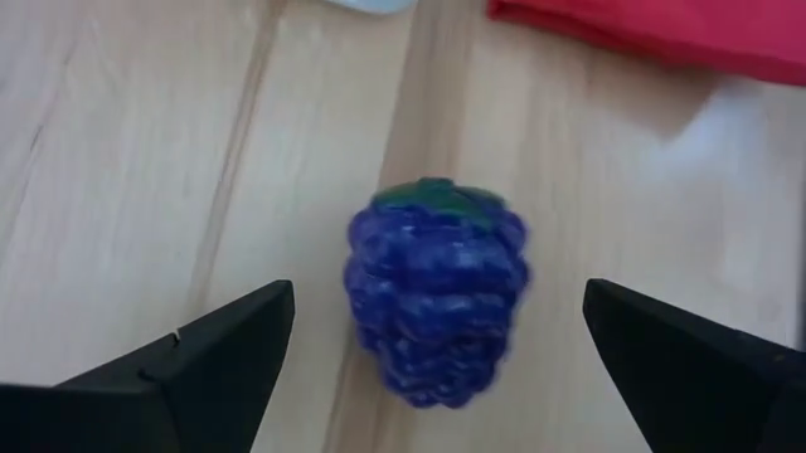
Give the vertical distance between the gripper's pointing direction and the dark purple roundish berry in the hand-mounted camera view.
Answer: Up: 1.2 cm
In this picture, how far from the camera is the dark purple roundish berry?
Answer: 9.0 cm
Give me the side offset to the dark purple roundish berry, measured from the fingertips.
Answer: Left: 0.3 cm
